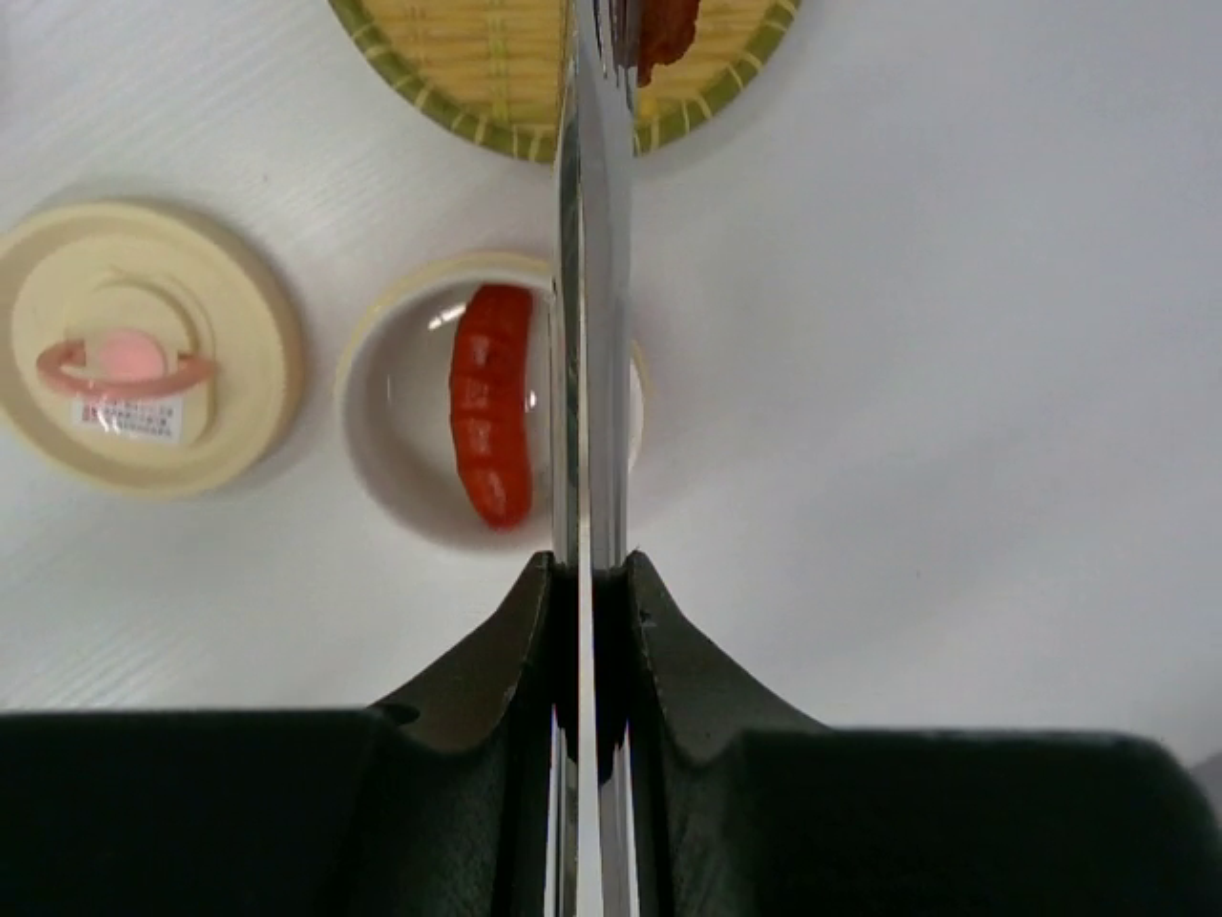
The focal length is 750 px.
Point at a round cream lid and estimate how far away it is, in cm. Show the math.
Location: (155, 367)
Edges: (151, 207), (151, 495)
Size in the image = 495 - 207 = 288 px
True size ≈ 11.2 cm
Depth = focal length * true size / size in the image = 750 * 11.2 / 288 = 29.2 cm
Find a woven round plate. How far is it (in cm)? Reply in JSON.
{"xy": [472, 62], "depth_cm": 26.2}
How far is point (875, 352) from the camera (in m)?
0.330
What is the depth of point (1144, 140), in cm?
31.1
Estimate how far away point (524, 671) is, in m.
0.087
